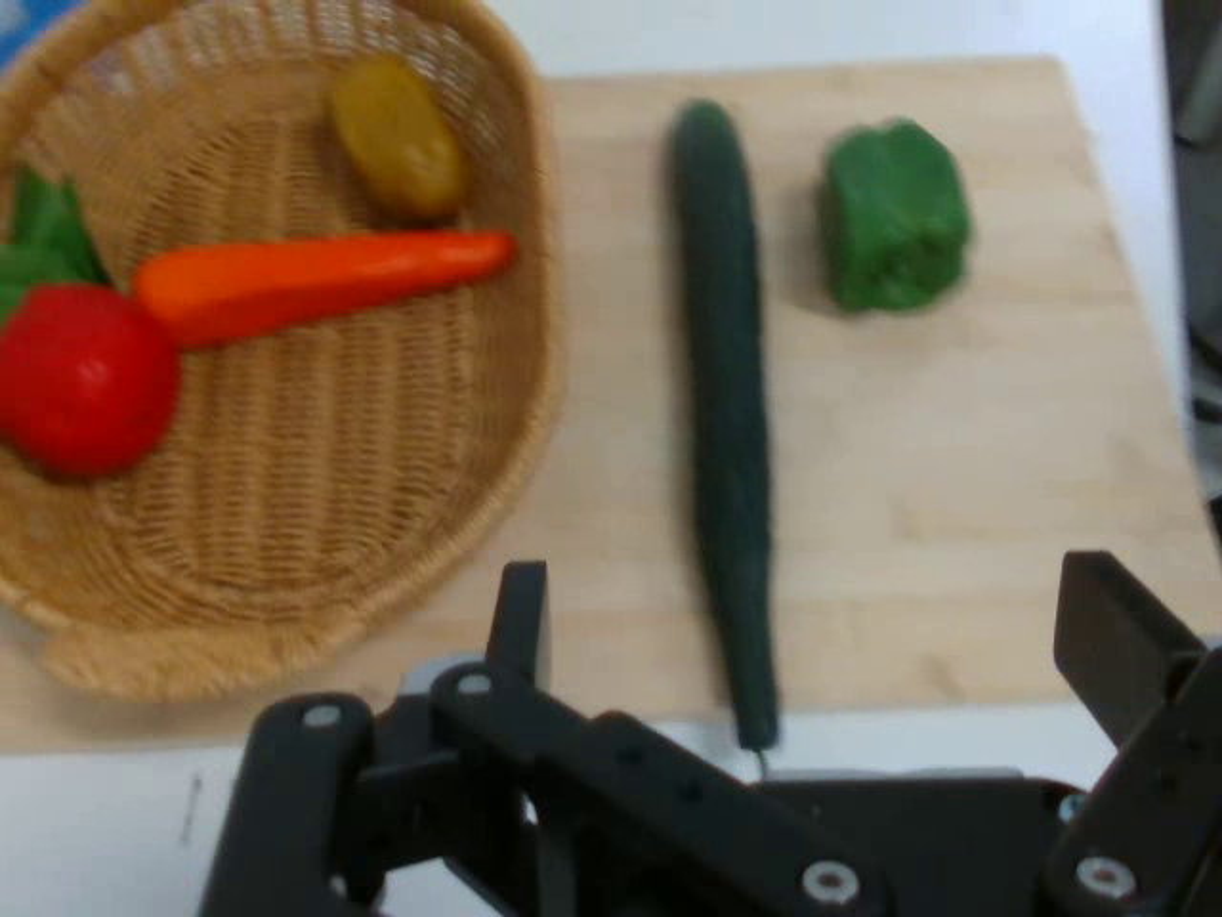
1. In a horizontally flipped copy of this image, which side of the pepper at (x=892, y=201) would the carrot at (x=214, y=295) be on, right or left?
A) left B) right
B)
2. With the camera held level facing north, which way from centre lies the red tomato at (x=90, y=371), west or east?
A) west B) east
A)
3. If you tore the picture into two strips with a vertical tear separating the red tomato at (x=90, y=371) from the pepper at (x=892, y=201), which strip would the pepper at (x=892, y=201) be on, the left or right strip?
A) left B) right
B)
4. Is the left half of the image free of the part of the basket at (x=340, y=457)?
A) no B) yes
A)
5. If someone looks at a mirrored copy of this photo, which side, right or left, should they search for the carrot at (x=214, y=295)?
A) left B) right
B)
